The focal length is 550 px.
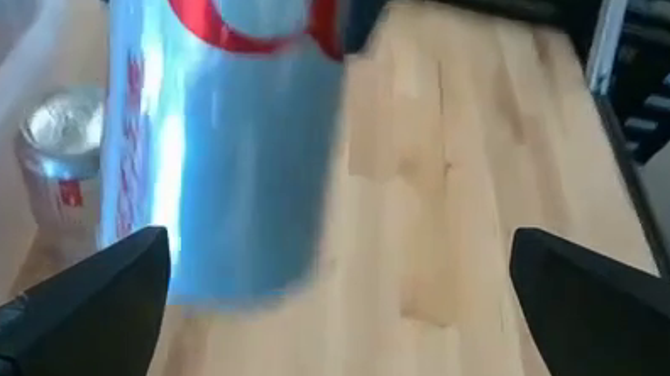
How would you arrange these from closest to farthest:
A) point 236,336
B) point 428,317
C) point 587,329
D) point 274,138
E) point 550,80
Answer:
1. point 587,329
2. point 274,138
3. point 236,336
4. point 428,317
5. point 550,80

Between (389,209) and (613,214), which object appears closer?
(389,209)

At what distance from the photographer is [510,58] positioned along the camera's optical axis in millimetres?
638

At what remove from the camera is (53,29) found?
29.0cm

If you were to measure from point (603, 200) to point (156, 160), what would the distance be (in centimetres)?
48.8

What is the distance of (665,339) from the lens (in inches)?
2.90

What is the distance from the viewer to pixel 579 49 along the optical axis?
26.96 inches

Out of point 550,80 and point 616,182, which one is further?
point 550,80

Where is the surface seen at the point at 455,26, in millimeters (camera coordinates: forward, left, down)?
(655, -143, -193)

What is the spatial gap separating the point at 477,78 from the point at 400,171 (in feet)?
0.590

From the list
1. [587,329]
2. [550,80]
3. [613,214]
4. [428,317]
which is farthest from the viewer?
[550,80]

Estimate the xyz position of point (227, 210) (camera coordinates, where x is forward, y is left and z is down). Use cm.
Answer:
(14.3, 2.8, 0.6)

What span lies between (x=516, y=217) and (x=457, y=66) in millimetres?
197

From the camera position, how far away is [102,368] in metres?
0.076

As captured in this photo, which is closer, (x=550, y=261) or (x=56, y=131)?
(x=550, y=261)

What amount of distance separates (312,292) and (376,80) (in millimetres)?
251

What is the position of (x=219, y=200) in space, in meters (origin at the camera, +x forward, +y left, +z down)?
(0.142, 0.030, 0.003)

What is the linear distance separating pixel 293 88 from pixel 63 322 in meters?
0.088

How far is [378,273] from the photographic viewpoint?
1.382ft

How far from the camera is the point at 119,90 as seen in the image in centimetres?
14.4

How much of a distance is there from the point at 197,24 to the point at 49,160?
0.613 feet

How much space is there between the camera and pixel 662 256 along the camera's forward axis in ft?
1.643

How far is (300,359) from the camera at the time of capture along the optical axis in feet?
1.203
